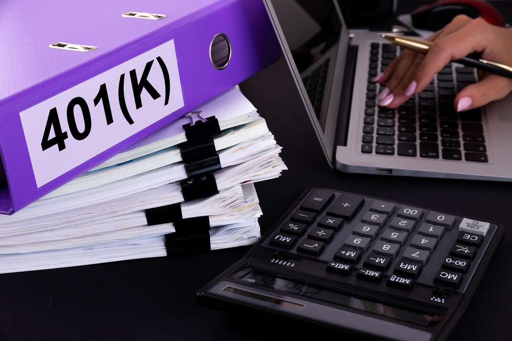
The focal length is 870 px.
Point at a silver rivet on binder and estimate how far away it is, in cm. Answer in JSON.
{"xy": [73, 47], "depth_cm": 64.3}
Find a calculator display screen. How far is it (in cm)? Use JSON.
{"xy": [338, 298], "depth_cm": 60.6}
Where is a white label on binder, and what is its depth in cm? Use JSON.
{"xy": [101, 112], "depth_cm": 63.0}
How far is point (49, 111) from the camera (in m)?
0.597
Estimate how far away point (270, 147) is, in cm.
69.6
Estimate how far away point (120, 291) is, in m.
0.652
